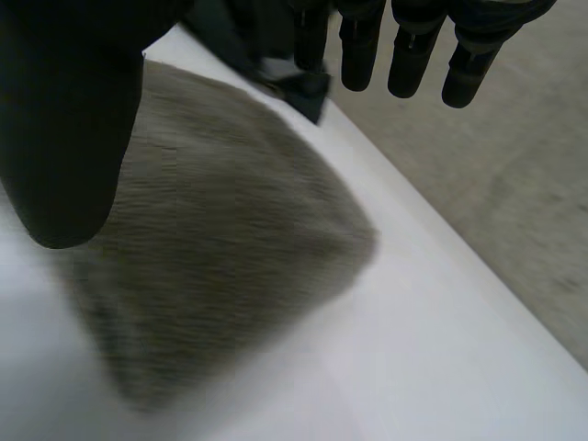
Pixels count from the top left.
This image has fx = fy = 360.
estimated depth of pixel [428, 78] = 713 mm
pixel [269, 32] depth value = 543 mm
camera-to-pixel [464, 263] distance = 548 mm
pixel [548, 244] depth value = 585 mm
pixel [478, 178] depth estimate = 655 mm
